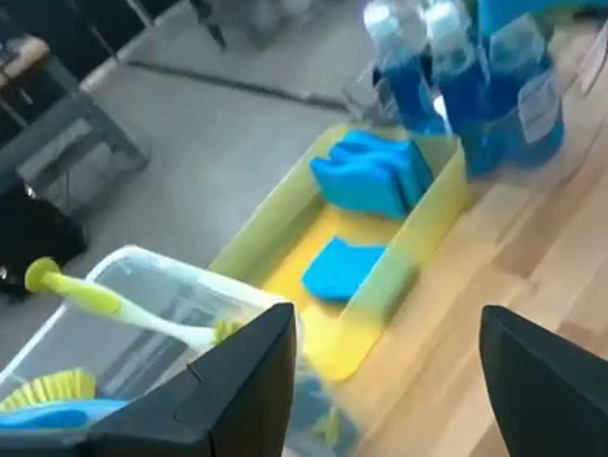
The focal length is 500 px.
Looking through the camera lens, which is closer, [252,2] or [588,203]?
[588,203]

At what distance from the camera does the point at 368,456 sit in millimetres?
375

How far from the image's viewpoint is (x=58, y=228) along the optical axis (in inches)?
104.73

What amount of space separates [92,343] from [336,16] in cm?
328.4

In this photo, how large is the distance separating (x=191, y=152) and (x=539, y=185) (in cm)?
261.8

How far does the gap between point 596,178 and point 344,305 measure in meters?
0.267

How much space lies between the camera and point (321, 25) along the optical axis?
3.367m

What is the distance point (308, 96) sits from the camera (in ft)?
8.939

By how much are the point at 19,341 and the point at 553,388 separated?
2.664m

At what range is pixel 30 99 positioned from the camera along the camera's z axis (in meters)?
2.950

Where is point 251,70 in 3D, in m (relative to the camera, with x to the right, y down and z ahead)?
(-0.337, -1.034, 3.362)

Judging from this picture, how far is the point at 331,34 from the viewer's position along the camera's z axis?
3.182m

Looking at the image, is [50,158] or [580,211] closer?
[580,211]

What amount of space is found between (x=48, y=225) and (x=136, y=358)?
7.826ft

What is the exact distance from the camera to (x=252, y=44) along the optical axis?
12.194ft

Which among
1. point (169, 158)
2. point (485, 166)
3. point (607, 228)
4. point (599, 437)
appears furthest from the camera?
point (169, 158)

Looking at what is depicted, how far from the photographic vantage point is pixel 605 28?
0.575 metres

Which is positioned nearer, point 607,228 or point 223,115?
point 607,228

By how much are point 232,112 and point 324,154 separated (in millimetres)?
2555

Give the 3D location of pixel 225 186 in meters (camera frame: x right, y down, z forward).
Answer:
(-0.375, -0.200, 2.477)

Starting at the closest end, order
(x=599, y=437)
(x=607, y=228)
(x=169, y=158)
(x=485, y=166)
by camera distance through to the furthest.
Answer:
(x=599, y=437) → (x=607, y=228) → (x=485, y=166) → (x=169, y=158)

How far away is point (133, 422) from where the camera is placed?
61 millimetres

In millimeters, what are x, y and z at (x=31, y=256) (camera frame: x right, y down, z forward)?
(-1366, 143, 2644)
